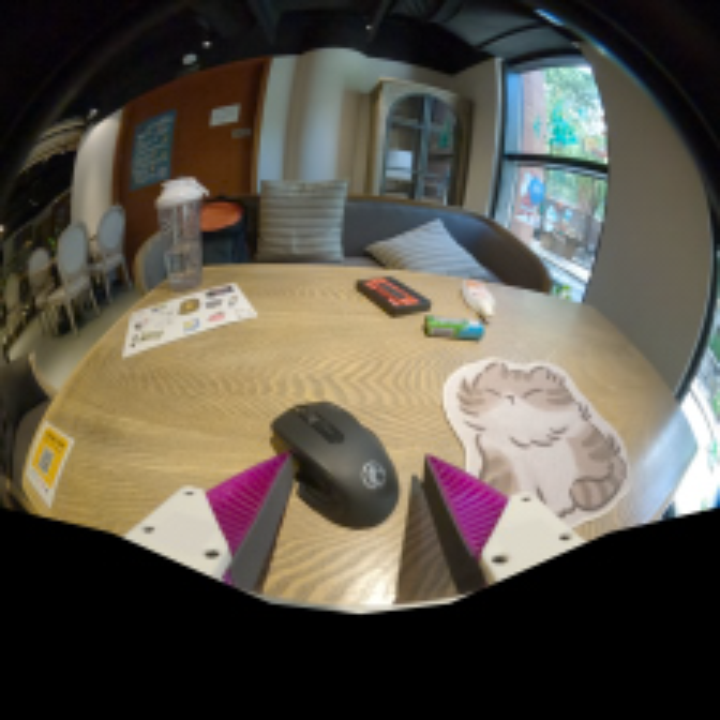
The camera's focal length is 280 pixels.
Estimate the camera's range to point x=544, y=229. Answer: about 1.43 metres
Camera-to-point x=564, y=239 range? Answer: about 1.27 metres
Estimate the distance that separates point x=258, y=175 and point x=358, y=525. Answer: about 2.74 metres
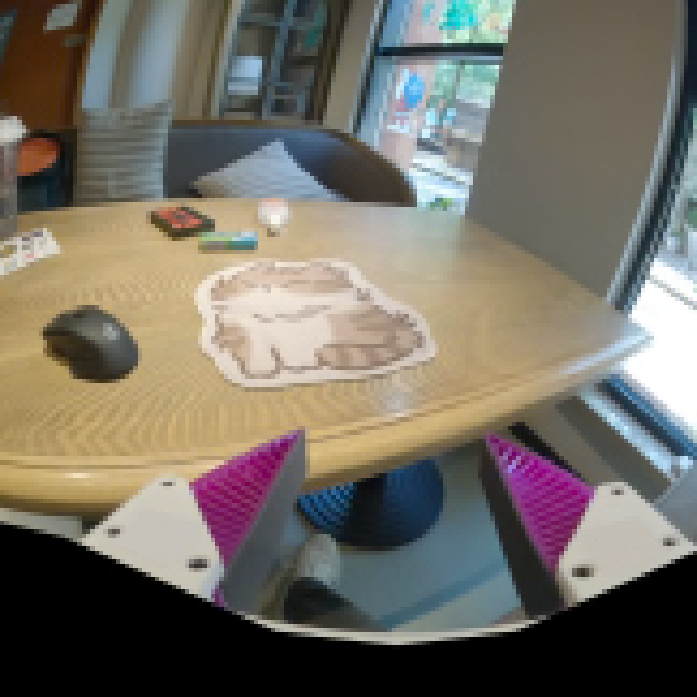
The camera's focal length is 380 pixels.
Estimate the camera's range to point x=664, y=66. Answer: about 0.52 metres
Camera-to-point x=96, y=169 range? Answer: about 1.10 metres
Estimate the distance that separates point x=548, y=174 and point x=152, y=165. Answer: about 1.49 metres
